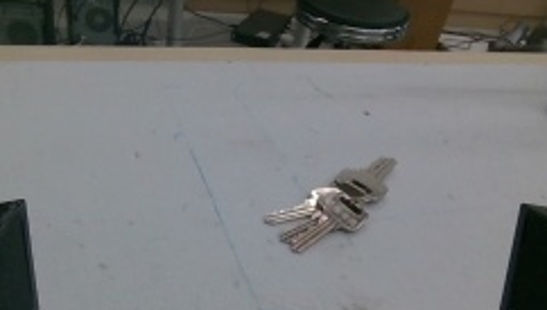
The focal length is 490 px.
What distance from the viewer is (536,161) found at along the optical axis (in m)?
0.361

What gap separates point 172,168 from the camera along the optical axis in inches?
10.51

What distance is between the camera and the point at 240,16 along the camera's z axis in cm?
262.5

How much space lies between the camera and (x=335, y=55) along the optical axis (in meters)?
0.525

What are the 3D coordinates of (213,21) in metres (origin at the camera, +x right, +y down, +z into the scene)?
(-0.309, -0.670, 2.508)

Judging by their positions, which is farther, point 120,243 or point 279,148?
point 279,148

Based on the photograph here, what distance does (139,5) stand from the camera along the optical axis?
2.426 metres

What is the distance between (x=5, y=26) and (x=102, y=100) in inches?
48.00

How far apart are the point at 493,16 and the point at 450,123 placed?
10.315 feet

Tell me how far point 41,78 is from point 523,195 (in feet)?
1.062

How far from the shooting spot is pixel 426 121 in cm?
38.3

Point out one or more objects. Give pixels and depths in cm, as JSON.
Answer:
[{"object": "keys", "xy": [331, 209], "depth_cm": 26.4}]

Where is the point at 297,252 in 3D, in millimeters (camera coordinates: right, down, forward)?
(11, 46, 230)

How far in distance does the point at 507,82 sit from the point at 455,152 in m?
0.182

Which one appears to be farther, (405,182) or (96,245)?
(405,182)

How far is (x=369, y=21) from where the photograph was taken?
132.1cm

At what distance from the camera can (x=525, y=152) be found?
0.369 metres

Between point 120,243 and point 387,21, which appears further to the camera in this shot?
point 387,21
